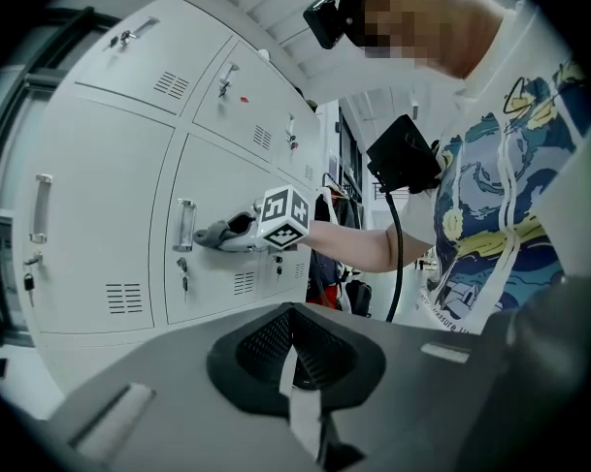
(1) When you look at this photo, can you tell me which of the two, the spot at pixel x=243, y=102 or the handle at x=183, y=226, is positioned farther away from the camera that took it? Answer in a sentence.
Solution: As for the spot at pixel x=243, y=102 and the handle at x=183, y=226, the farther away is the spot at pixel x=243, y=102.
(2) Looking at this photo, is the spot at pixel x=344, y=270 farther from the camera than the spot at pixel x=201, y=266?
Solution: Yes.
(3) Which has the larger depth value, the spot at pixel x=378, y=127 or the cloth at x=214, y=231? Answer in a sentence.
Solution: Between the spot at pixel x=378, y=127 and the cloth at x=214, y=231, the greater distance from the camera belongs to the spot at pixel x=378, y=127.
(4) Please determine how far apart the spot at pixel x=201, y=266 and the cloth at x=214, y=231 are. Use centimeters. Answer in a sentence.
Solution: The spot at pixel x=201, y=266 and the cloth at x=214, y=231 sit about 10 centimeters from each other.
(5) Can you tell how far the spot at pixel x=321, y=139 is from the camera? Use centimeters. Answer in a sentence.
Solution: The spot at pixel x=321, y=139 has a depth from the camera of 178 centimeters.
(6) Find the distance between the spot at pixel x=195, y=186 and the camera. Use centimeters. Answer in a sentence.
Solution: The estimated depth of the spot at pixel x=195, y=186 from the camera is 27 centimeters.
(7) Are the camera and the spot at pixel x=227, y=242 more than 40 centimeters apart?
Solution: No.
